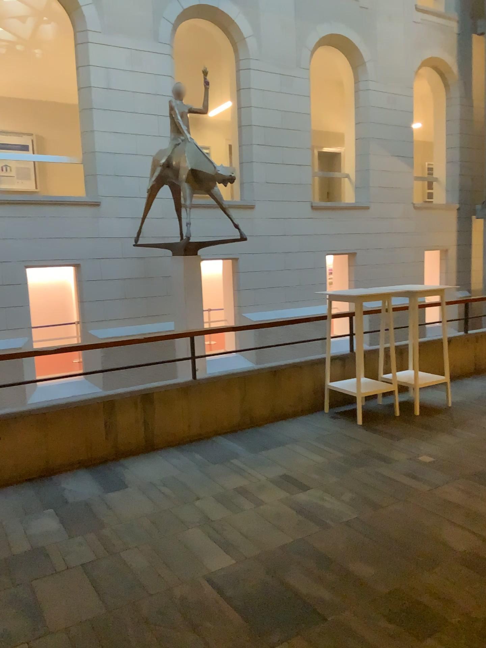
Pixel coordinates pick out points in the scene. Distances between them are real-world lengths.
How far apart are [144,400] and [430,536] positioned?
243 cm

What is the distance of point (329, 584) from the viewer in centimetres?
251

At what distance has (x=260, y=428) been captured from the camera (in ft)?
16.3

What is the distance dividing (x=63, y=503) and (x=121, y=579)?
3.28 ft

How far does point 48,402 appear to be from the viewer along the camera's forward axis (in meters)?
4.12

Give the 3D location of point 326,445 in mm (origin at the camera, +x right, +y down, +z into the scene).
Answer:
(684, 1041, 4352)

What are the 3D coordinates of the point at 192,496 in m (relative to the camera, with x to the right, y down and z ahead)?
(-0.32, 1.16, 3.49)

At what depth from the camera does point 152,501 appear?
343 cm

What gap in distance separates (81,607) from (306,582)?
1033 millimetres

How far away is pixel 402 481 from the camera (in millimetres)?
3586

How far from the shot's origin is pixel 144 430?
4.41m

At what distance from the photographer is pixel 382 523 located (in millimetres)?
3037

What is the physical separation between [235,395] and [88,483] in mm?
1579

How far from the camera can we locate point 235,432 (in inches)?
190

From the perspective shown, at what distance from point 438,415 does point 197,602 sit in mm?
3304

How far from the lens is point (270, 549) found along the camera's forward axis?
111 inches

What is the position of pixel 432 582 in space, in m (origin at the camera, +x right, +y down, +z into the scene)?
(0.89, 1.23, 2.50)
